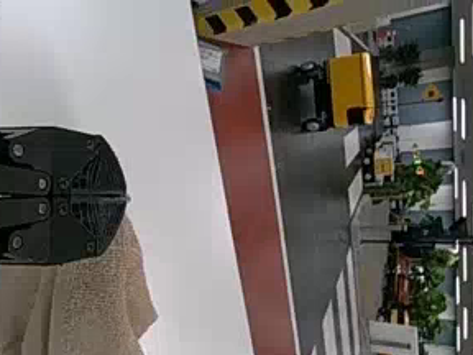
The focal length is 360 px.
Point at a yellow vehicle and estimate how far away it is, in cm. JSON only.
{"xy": [335, 82], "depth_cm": 371.6}
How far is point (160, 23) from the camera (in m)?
0.445
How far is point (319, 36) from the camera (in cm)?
499.3
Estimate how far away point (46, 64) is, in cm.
31.2
